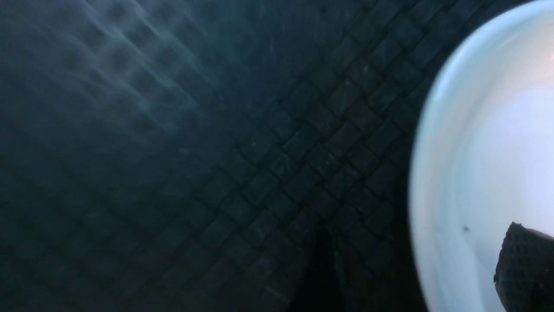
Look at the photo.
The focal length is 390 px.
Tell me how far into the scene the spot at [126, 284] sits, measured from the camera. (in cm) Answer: 12 cm
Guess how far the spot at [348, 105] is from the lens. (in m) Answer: 0.13 m
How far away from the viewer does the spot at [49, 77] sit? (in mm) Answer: 113 mm
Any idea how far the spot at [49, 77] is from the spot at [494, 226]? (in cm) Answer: 15 cm
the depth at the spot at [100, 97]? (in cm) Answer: 12 cm
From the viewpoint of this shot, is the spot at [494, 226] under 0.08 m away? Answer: no
